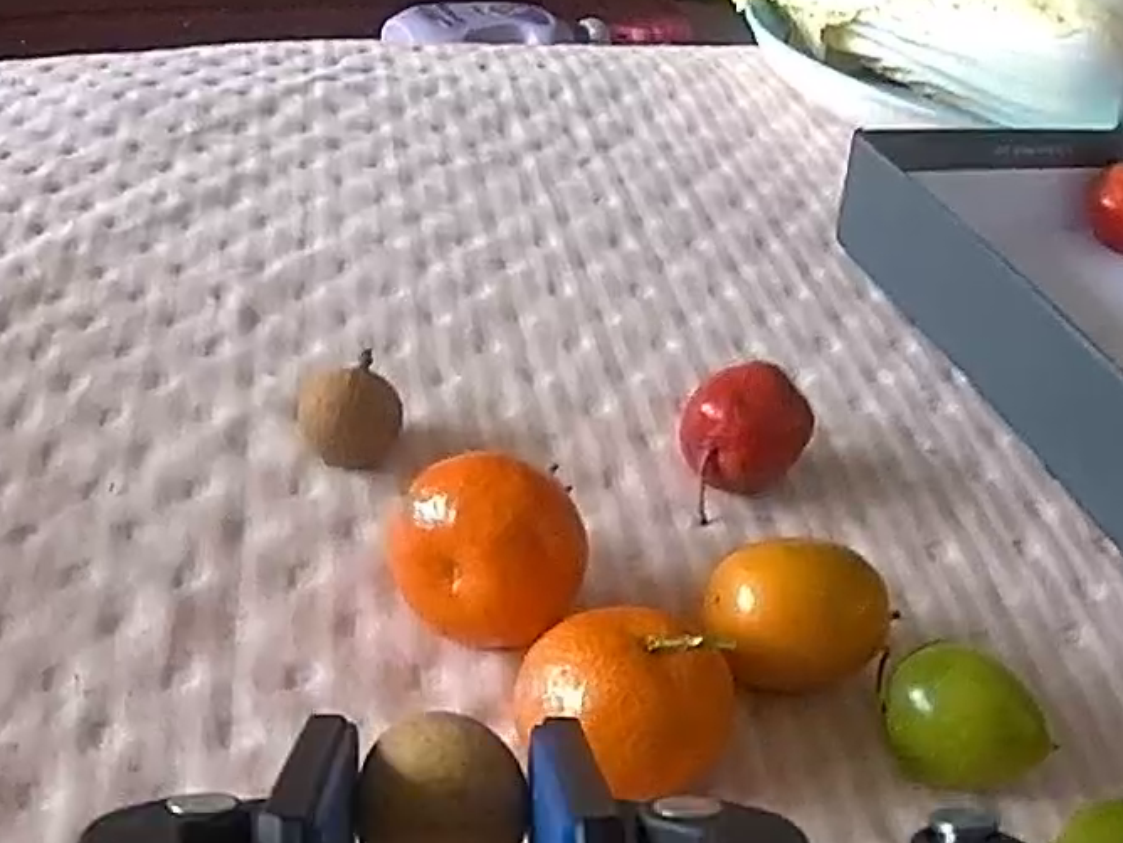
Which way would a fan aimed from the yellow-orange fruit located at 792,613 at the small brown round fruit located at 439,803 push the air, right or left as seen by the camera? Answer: left
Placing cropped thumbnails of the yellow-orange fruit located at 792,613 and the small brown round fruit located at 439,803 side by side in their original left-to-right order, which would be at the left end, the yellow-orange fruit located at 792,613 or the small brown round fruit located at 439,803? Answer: the small brown round fruit
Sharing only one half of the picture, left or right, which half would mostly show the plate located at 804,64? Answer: right
